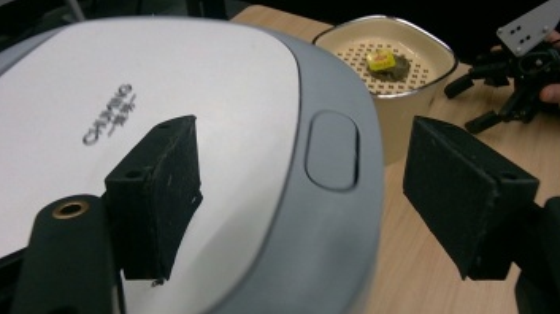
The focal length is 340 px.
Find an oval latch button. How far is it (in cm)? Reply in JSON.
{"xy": [332, 149], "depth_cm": 13.7}
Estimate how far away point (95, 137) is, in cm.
14.2
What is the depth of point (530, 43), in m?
0.398
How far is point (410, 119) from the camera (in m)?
0.384
